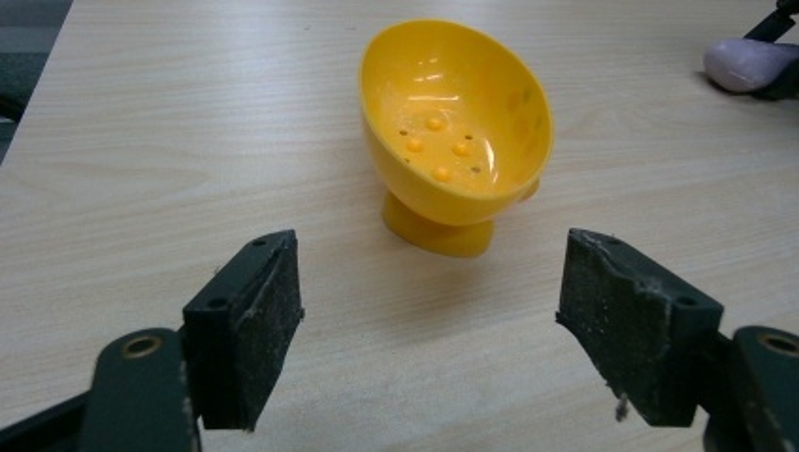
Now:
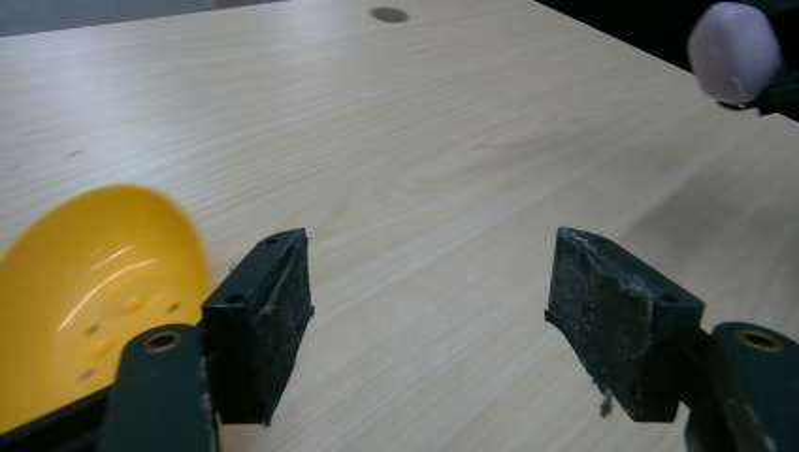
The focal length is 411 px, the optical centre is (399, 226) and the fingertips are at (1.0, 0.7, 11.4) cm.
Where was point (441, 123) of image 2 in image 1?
[681, 80]
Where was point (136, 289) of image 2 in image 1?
[438, 114]
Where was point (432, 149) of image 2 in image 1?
[674, 98]
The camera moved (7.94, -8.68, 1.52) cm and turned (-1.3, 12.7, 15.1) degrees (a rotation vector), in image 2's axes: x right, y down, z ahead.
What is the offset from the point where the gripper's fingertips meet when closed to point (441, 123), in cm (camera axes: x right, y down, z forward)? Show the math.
Match in image 1: (681, 80)
Lens distortion: small
With the camera's turn undone = (681, 80) rotated by (1.3, -12.7, -15.1) degrees = (524, 34)
Parallax in y = 34 - 123 = -89 px
Pixels from centre = 34 - 226 = -192 px
Depth = (focal length * move down - pixels from centre * move ahead) / parallax = (411 * (-8.68) - (-192) * 1.52) / (-89) = (-3567.48 - (-291.84)) / (-89) = -3275.64 / (-89) = 36.8 cm
Right of the camera = (x - centre x) * depth / focal length = (441 - 399) * 36.8 / 411 = 3.8 cm
Down from the camera = (y - centre y) * depth / focal length = (123 - 226) * 36.8 / 411 = -9.2 cm
From the fingertips = (right, down, depth) - fingertips = (3.8, -9.2, 36.8) - (1.0, 0.7, 11.4) = (2.8, -9.9, 25.4) cm
Between the fingers? no
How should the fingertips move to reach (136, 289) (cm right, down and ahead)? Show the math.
Match in image 1: (438, 114)
Lens distortion: small
With the camera's turn undone = (438, 114) rotated by (1.3, -12.7, -15.1) degrees = (315, 108)
Parallax in y = 108 - 289 = -181 px
Pixels from centre = 108 - 226 = -118 px
Depth = (focal length * move down - pixels from centre * move ahead) / parallax = (411 * (-8.68) - (-118) * 1.52) / (-181) = (-3567.48 - (-179.36)) / (-181) = -3388.12 / (-181) = 18.7 cm
Right of the camera = (x - centre x) * depth / focal length = (136 - 399) * 18.7 / 411 = -12.0 cm
Down from the camera = (y - centre y) * depth / focal length = (289 - 226) * 18.7 / 411 = 2.9 cm
From the fingertips = (right, down, depth) - fingertips = (-12.0, 2.9, 18.7) - (1.0, 0.7, 11.4) = (-13.0, 2.2, 7.3) cm
Between the fingers? no
